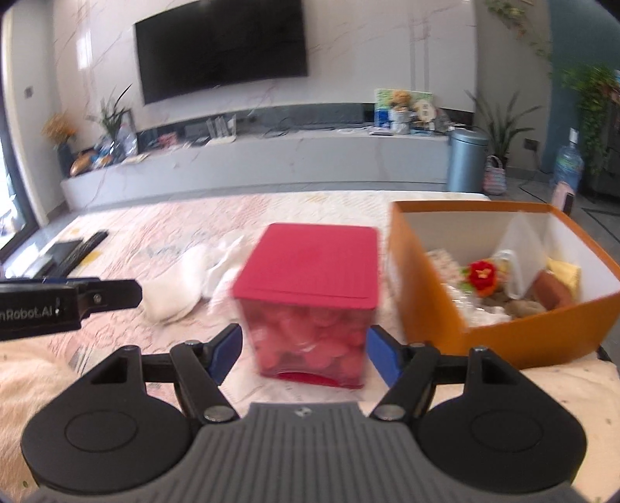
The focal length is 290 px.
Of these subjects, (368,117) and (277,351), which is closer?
(277,351)

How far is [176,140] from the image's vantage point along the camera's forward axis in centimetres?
190.4

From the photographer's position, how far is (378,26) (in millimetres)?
1360

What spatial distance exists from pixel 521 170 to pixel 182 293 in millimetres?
2486

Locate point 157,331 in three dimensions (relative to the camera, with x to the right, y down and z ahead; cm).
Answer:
(-19.2, 9.1, 33.6)

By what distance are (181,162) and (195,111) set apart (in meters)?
0.411

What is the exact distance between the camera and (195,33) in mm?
1342

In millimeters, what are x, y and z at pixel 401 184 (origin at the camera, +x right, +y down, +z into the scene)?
(591, -473, 1712)

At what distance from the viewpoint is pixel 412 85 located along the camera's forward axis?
1.584 m

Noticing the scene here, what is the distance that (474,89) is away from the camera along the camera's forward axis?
4.987 ft

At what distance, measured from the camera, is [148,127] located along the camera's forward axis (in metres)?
1.846

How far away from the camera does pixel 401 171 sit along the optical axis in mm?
1706

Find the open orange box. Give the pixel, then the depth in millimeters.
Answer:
(534,329), 194 millimeters

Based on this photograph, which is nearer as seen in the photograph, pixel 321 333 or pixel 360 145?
pixel 321 333

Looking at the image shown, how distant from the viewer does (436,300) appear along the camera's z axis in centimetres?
22.3

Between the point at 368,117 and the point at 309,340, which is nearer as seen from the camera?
the point at 309,340

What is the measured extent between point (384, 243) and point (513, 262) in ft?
0.745

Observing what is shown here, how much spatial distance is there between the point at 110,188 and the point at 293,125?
1.497 m
